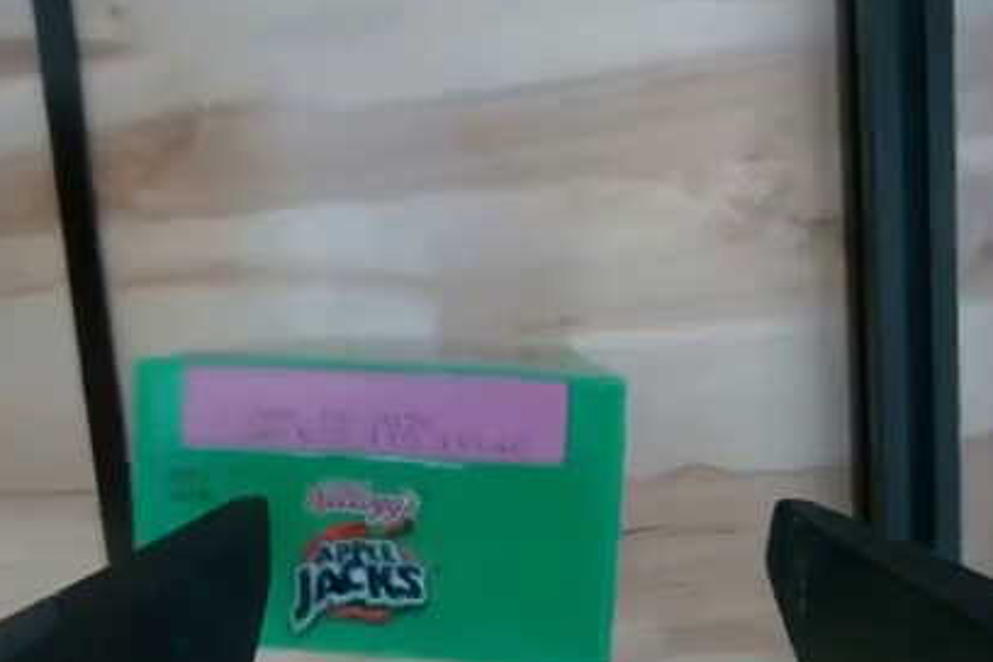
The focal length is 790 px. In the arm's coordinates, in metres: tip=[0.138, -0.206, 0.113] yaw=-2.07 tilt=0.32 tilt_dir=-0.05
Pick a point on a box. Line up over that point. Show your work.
Box: pixel (397, 517)
Going straight down, the gripper lands at: (527, 526)
Error right in the image ~ -0.019 m
Error up in the image ~ 0.001 m
Image right, in the arm's axes = (cos(yaw), sin(yaw)) = (cos(-2.07), sin(-2.07)) = (-0.479, -0.878)
Image up, in the arm's axes = (-sin(yaw), cos(yaw)) = (0.878, -0.479)
Move = error right * image right + error up * image up = -0.019 * (-0.479, -0.878) + 0.001 * (0.878, -0.479) = (0.010, 0.016) m
Goal = tip + move = (0.138, -0.206) + (0.010, 0.016) = (0.148, -0.190) m
Length of the move = sqrt(0.010**2 + 0.016**2) = 0.019 m
Lined up to begin with (within 0.02 m)? 0.019 < 0.02, so yes
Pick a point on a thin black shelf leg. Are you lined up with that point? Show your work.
Thin black shelf leg: pixel (66, 200)
Going straight down, the gripper lands at: (527, 526)
Error right in the image ~ -0.146 m
Error up in the image ~ 0.070 m
Image right, in the arm's axes = (cos(yaw), sin(yaw)) = (cos(-2.07), sin(-2.07)) = (-0.479, -0.878)
Image up, in the arm's axes = (-sin(yaw), cos(yaw)) = (0.878, -0.479)
Move = error right * image right + error up * image up = -0.146 * (-0.479, -0.878) + 0.070 * (0.878, -0.479) = (0.131, 0.095) m
Goal = tip + move = (0.138, -0.206) + (0.131, 0.095) = (0.269, -0.111) m
Length of the move = sqrt(0.131**2 + 0.095**2) = 0.162 m
Lined up (within 0.02 m)? 0.162 >= 0.02, so no
